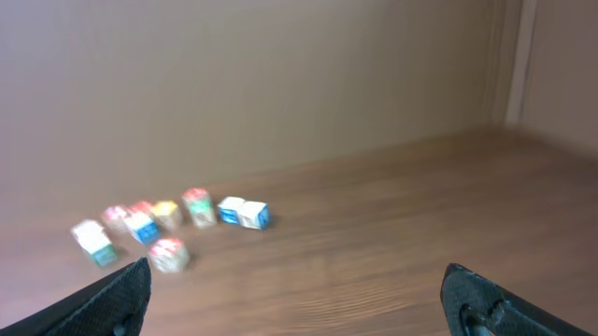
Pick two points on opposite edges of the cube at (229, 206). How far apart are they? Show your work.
Physical size ≈ 4.1 cm
Edge pixels: (226, 222), (232, 197)
Size in the image = √((232 − 226)² + (222 − 197)²) = 26 px
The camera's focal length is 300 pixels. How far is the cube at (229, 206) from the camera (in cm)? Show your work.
Depth = focal length × physical size / size in the image = 300 × 4.1 / 26 = 47.3 cm
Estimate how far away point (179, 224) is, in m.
0.502
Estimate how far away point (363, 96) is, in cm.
60.0
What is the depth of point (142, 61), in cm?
51.9
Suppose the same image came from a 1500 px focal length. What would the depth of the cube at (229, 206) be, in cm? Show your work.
Depth = focal length × physical size / size in the image = 1500 × 4.1 / 26 = 236.5 cm
